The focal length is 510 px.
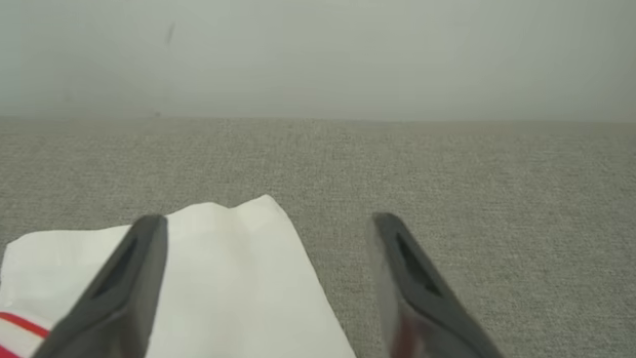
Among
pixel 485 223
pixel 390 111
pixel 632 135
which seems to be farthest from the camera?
pixel 390 111

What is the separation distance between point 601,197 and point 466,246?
3.68 inches

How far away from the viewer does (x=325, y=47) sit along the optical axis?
41.3 cm

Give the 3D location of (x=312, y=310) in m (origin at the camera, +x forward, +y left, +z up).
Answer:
(0.194, 0.002, -0.050)

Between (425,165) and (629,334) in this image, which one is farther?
(425,165)

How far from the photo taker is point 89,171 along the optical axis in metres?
0.250

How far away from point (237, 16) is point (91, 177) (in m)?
0.207

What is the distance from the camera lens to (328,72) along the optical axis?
0.426m

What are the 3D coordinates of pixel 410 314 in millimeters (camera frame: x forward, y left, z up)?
(87, -15, -23)

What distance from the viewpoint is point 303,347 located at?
18.0cm

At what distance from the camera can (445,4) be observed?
1.266ft

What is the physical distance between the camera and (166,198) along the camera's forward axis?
0.788ft

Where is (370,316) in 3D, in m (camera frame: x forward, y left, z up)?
(0.198, -0.020, -0.053)

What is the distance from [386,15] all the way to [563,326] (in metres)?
0.267

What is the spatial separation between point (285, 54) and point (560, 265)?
271 millimetres

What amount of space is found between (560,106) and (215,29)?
11.53 inches

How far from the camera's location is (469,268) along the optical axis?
0.223 m

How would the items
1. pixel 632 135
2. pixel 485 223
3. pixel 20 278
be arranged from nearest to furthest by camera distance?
pixel 20 278
pixel 485 223
pixel 632 135

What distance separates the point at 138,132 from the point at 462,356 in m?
0.246

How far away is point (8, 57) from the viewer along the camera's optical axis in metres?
0.430

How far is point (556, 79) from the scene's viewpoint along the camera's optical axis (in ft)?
1.369

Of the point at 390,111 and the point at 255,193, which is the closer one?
the point at 255,193
